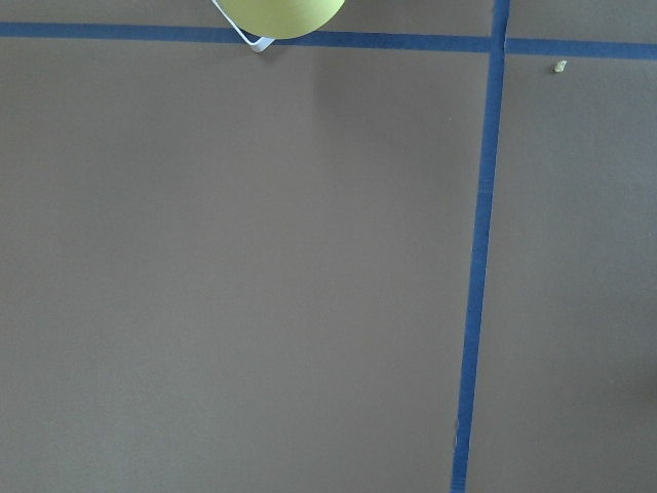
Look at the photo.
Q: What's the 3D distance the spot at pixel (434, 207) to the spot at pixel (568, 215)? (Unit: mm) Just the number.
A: 85
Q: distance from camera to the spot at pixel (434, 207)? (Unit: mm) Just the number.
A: 315
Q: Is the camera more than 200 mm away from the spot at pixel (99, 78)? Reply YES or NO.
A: YES
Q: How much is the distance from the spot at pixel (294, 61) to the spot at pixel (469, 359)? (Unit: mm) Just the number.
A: 231
